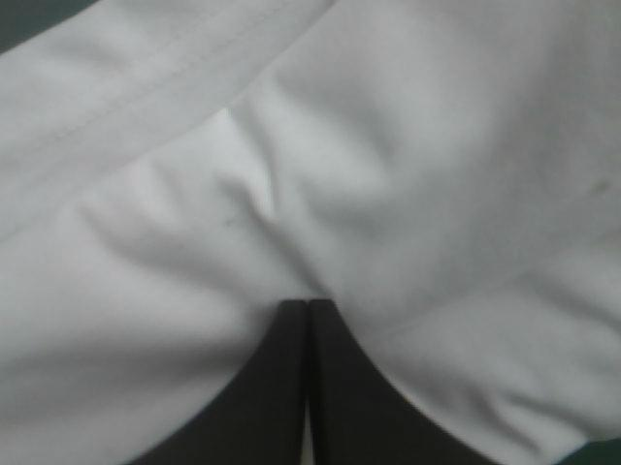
Looking at this photo, is the spot at (459, 335) farther from the camera than the spot at (161, 312)?
yes
What's the distance to the spot at (77, 342) from the camera position?
around 11.2 cm
Can you tell me whether the spot at (491, 277) or the spot at (147, 173) is closer to the camera?
the spot at (147, 173)
What's the range from the camera to the spot at (164, 219)?
around 11.6 cm
Is distance camera to the spot at (207, 366) smaller than 5 cm?
no
The spot at (147, 173) from the spot at (161, 312), distance?
around 3.4 cm
Say how far the spot at (207, 366) is from the spot at (164, 219).
around 3.8 cm
